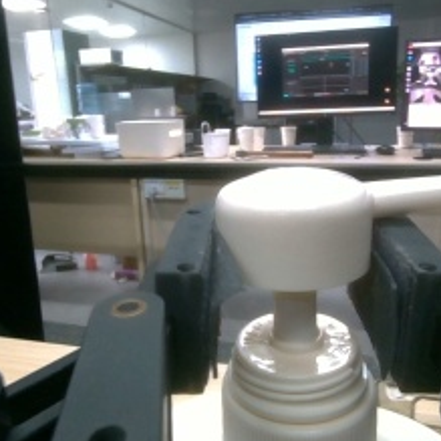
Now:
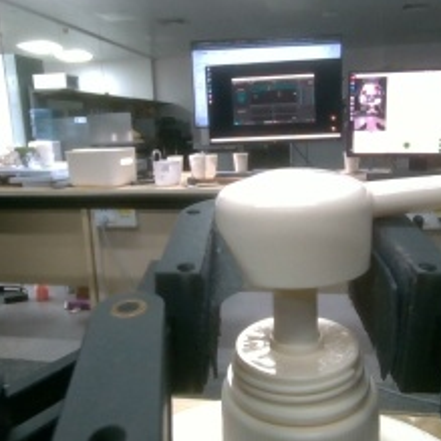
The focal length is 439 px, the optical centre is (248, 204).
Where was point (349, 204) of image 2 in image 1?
moved
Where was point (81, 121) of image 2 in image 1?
[125, 96]
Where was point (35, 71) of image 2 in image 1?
[81, 46]
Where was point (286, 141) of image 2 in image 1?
[337, 115]
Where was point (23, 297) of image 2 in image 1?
[72, 265]
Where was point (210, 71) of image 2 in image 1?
[260, 41]
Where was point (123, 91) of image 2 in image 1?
[166, 66]
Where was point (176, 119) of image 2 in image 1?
[217, 95]
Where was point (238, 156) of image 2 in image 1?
[286, 129]
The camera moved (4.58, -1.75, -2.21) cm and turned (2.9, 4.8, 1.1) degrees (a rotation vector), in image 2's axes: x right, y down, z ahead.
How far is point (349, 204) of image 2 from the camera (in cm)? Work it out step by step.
In image 1: it moved, so can't triangulate
Depth ~ 7.6 cm
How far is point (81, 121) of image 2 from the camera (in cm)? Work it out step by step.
In image 1: (125, 96)
Lens distortion: small
Corrected for the turn = (125, 96) rotated by (-2.9, -4.8, -1.1) degrees = (84, 119)
Parallax in x = 84 - 81 = 3 px, too small to triangulate
Depth ~ 499.6 cm
